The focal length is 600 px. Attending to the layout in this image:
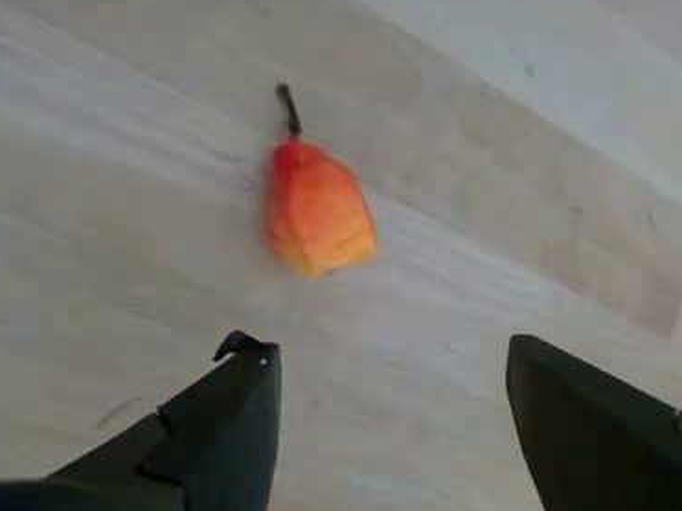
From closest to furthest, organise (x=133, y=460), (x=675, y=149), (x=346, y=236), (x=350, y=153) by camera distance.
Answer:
(x=133, y=460) < (x=346, y=236) < (x=350, y=153) < (x=675, y=149)

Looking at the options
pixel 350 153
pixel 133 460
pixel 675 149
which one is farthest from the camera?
pixel 675 149

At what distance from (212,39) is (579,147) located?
12.8 centimetres

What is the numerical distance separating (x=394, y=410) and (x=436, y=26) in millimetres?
122

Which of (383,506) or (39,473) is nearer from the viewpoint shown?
(39,473)

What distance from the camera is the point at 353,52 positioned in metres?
0.176

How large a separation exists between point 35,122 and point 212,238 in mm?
53

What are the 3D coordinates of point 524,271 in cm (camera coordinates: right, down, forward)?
(6.2, 0.5, 20.3)

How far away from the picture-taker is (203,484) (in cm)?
6.4

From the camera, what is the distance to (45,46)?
14.9 centimetres

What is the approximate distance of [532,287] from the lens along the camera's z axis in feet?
0.670

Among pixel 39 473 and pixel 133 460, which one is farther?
pixel 39 473

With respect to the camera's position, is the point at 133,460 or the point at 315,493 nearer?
the point at 133,460

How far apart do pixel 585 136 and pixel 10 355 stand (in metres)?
0.191

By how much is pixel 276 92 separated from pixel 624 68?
128mm

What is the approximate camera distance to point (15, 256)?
150 millimetres

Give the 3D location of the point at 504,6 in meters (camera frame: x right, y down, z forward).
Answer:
(0.053, -0.081, 0.193)

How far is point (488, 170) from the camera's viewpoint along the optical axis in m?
0.195

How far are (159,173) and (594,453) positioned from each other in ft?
0.415

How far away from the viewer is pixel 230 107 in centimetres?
16.5

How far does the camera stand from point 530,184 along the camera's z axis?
0.660ft

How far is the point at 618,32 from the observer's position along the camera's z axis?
8.25 inches

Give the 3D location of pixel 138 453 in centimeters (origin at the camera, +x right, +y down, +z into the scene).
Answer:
(-2.2, 2.1, 6.4)
